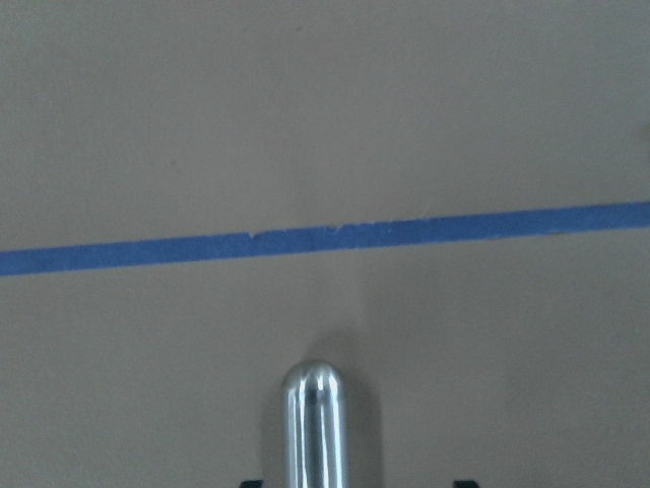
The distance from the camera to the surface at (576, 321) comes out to 20 centimeters.
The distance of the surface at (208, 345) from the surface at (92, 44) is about 14 centimeters.
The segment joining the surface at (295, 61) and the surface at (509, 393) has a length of 17 centimeters.
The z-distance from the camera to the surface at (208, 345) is 20 centimeters.
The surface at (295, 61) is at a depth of 21 centimeters.
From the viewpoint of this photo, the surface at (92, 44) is 21 centimeters away.
